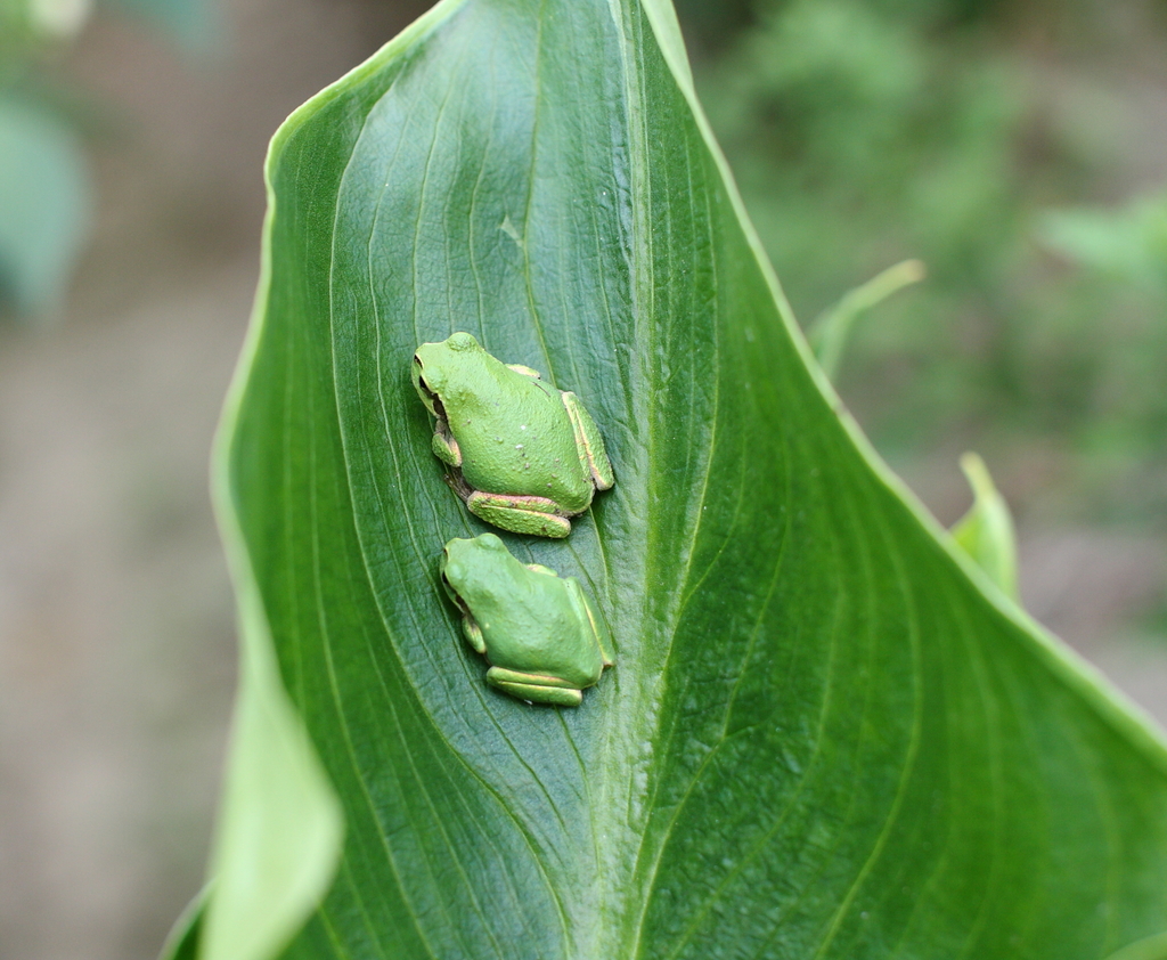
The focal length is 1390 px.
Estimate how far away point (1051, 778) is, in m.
0.159
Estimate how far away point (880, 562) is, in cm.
16.8
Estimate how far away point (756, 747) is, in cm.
18.1
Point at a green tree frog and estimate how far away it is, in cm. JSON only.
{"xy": [508, 438], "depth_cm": 21.0}
